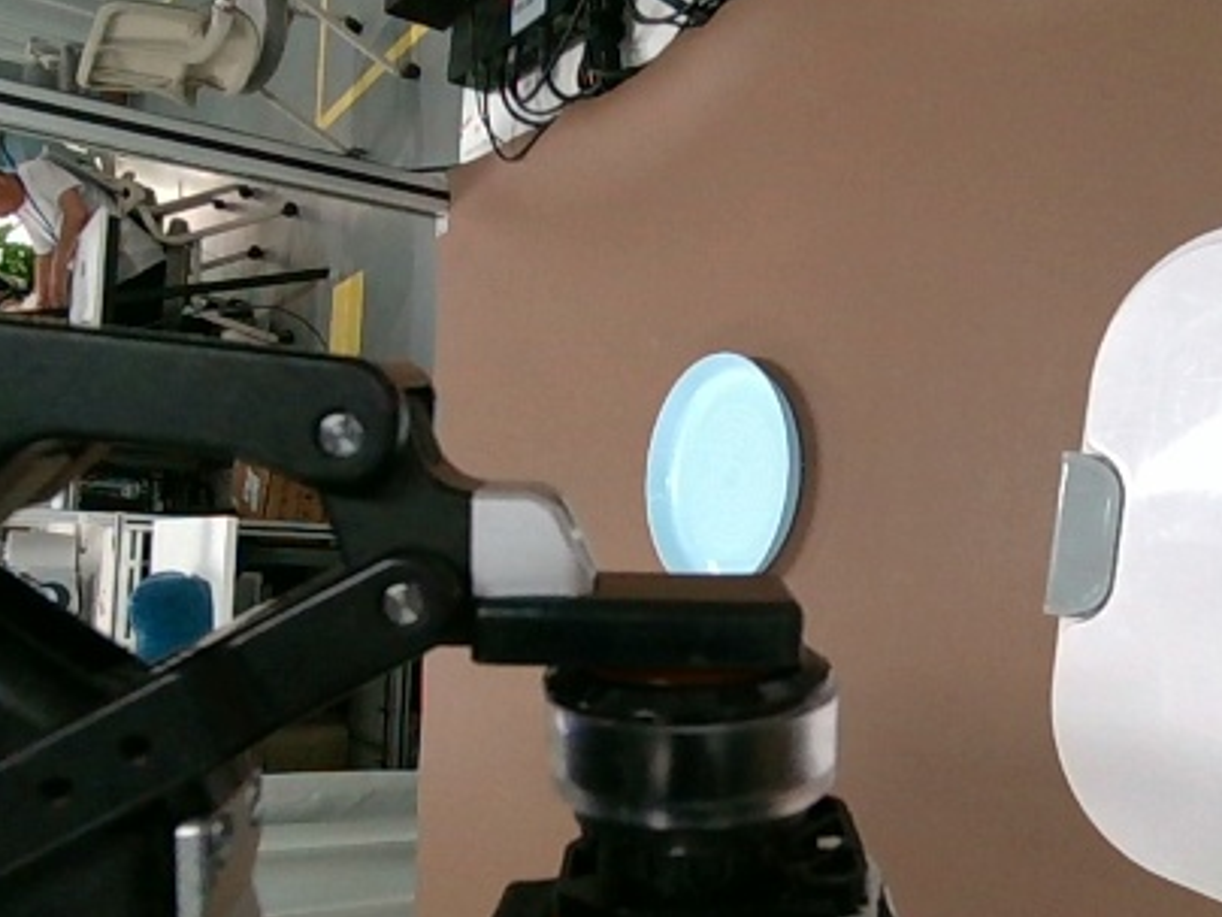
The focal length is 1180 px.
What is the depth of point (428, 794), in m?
1.354
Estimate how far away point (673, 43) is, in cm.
101.5
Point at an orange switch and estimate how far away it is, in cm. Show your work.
Position in the image: (697, 755)
Endpoints: (554, 760), (837, 734)
Apparent size = sqrt((837 - 554)^2 + (760 - 734)^2) = 284 px
True size ≈ 3.2 cm
Depth = focal length * true size / apparent size = 1180 * 3.2 / 284 = 13.3 cm
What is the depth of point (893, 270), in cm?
78.1
